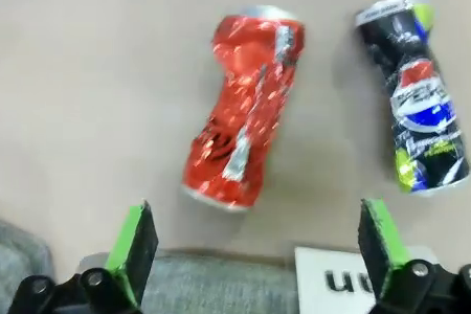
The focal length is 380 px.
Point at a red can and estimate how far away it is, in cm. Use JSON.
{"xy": [244, 122], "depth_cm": 23.2}
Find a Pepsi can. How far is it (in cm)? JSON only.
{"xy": [415, 106], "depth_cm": 23.1}
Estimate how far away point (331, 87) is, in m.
0.272
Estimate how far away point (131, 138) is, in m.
0.271
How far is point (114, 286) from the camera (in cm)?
8.7
